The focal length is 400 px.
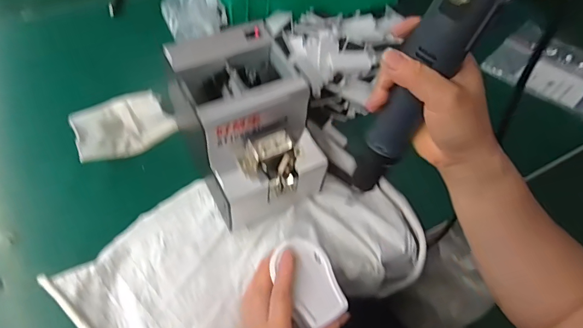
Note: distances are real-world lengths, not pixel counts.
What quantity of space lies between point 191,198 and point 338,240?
0.19 meters

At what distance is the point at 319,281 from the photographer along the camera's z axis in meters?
0.42

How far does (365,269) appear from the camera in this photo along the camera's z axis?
1.572ft

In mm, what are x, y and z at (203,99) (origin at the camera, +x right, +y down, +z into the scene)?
(-105, -77, 477)

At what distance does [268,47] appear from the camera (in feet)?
1.57

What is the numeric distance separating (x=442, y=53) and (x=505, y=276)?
0.21m

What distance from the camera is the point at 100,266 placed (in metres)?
0.44

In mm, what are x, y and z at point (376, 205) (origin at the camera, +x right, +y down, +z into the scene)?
(108, 53, 510)

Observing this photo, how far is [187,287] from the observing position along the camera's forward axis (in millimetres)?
448

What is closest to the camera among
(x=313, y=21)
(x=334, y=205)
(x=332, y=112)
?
(x=334, y=205)

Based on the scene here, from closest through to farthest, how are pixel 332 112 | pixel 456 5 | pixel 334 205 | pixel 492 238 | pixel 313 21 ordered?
1. pixel 456 5
2. pixel 492 238
3. pixel 334 205
4. pixel 332 112
5. pixel 313 21

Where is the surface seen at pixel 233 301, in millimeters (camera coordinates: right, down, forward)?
(-63, 151, 442)

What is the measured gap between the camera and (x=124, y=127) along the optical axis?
21.79 inches

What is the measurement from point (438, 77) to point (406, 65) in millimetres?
27

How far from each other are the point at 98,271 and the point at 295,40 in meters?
0.41

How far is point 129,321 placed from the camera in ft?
1.38

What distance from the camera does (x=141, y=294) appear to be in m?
0.44

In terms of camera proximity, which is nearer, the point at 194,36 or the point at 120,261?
the point at 120,261

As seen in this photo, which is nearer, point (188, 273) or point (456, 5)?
point (456, 5)

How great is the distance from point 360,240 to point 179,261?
0.703 feet

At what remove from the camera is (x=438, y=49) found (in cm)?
30.8

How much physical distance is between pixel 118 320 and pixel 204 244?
0.12 meters

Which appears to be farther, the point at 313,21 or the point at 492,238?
the point at 313,21
